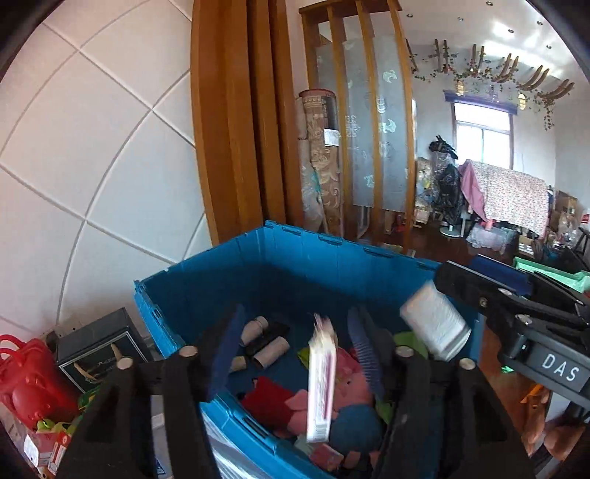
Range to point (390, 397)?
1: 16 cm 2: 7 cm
2: 7 cm
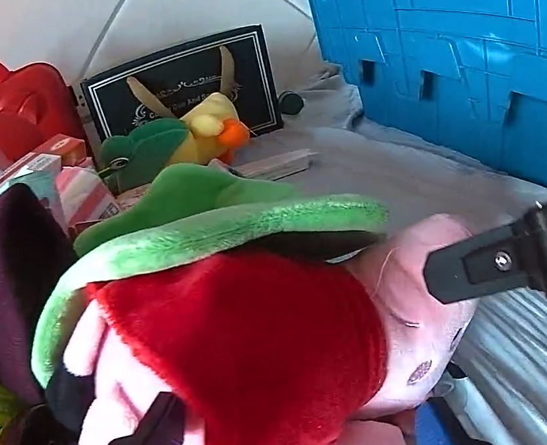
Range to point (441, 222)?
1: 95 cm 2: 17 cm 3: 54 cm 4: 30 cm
2: 17 cm
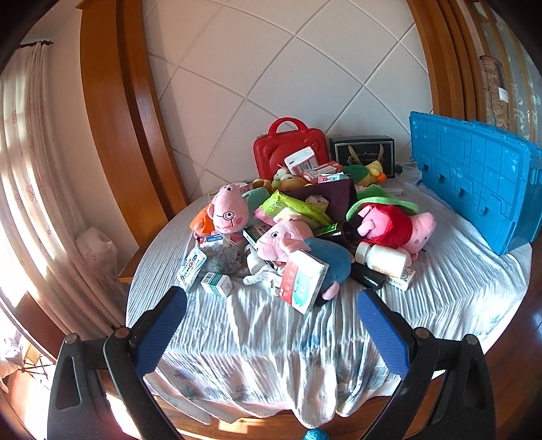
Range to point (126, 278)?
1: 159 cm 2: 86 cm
2: 86 cm
